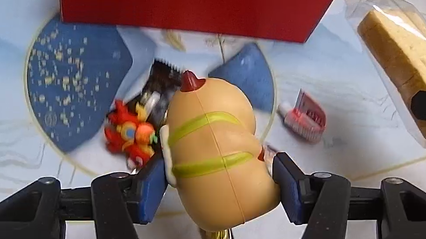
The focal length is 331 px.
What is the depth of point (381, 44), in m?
0.213
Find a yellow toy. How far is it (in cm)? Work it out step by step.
Position in the image: (217, 155)
Edge pixels: (166, 165), (256, 136)
Size in the image = sqrt((256 - 166)**2 + (165 - 136)**2) = 95 px
True size ~ 4.0 cm
Depth = focal length * true size / size in the image = 331 * 4.0 / 95 = 13.9 cm
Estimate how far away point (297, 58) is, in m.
0.375
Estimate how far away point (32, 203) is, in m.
0.079
